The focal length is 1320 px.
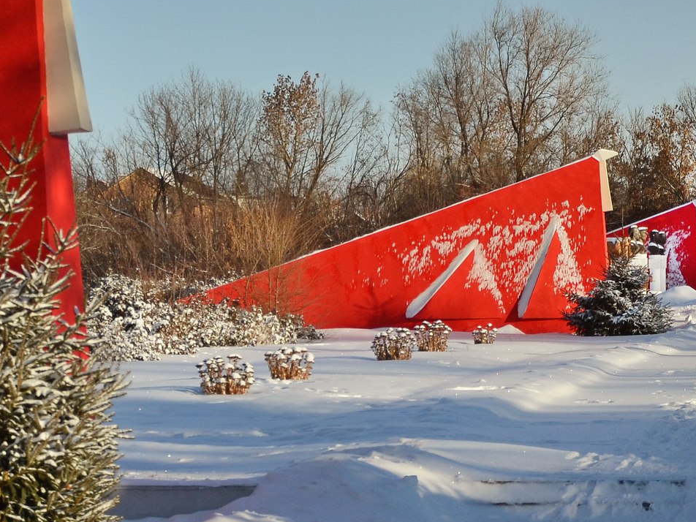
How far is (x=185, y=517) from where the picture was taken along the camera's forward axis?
27.9 feet

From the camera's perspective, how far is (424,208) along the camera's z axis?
5394cm

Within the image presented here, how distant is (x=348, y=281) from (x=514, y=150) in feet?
109

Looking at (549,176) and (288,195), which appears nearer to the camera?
(549,176)

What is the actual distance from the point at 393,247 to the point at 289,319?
302cm

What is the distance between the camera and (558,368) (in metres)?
18.7

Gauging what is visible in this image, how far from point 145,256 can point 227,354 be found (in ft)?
45.0

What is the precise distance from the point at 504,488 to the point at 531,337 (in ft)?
60.1

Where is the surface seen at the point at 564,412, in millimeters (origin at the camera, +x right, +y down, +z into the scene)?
(2268, 1599, 13935)

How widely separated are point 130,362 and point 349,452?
12258 mm

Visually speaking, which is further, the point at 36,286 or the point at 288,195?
the point at 288,195

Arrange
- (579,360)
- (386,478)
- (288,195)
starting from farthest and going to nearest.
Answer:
1. (288,195)
2. (579,360)
3. (386,478)

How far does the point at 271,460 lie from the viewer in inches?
429

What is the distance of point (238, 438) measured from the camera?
1246 centimetres

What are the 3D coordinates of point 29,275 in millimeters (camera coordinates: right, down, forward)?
(-1552, 70, 6409)

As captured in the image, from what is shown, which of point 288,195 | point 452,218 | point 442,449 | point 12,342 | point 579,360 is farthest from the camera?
point 288,195

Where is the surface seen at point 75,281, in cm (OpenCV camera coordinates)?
(-167, 13, 808)

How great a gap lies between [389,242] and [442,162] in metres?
30.8

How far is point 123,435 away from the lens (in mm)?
6810

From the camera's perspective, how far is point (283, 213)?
110ft

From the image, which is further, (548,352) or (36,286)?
(548,352)

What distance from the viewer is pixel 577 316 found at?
90.5 ft

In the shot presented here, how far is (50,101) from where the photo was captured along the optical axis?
8.94m
